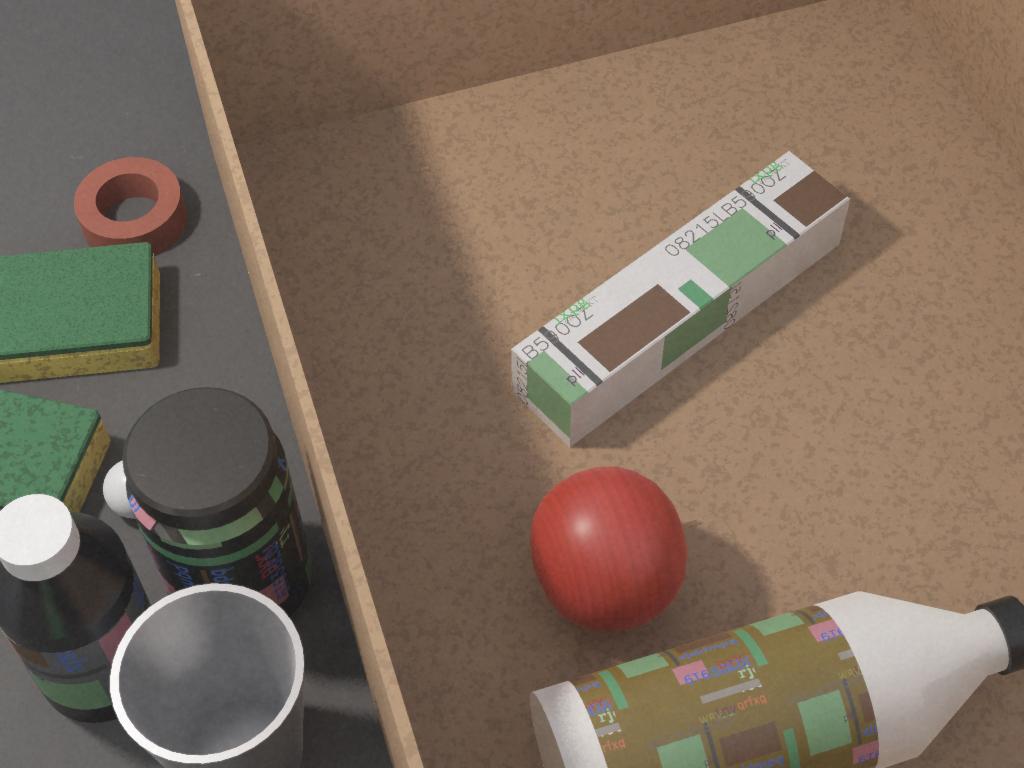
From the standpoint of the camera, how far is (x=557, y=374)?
29.03 inches

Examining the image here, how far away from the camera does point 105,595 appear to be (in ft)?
2.055

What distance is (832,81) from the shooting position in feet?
2.907

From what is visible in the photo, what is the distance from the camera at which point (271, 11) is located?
80.0 cm

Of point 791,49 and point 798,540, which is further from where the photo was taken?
point 791,49

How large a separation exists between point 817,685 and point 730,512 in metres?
0.133

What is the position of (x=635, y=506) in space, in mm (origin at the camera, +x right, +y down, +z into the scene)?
(50, 50, 664)

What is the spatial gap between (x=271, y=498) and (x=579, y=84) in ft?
1.145

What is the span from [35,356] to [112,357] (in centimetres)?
3.5

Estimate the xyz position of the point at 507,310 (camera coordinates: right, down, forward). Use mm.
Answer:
(-2, -36, 804)

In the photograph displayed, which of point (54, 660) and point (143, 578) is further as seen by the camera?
point (143, 578)

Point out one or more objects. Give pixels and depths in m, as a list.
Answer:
- cup [212, 681]: 0.676 m
- bottle [786, 690]: 0.619 m

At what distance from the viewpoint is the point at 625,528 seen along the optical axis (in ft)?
2.160

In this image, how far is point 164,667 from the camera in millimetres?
647

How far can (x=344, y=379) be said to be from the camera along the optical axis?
78.3cm

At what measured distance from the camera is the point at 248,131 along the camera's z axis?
0.861 m

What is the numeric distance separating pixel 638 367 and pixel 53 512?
277 mm
